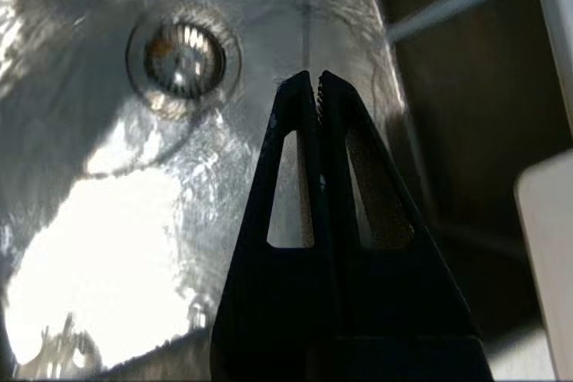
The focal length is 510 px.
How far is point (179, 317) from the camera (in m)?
0.498
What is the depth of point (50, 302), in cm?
45.8
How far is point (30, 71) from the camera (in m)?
0.466
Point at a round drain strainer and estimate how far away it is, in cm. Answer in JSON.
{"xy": [183, 51], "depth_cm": 52.2}
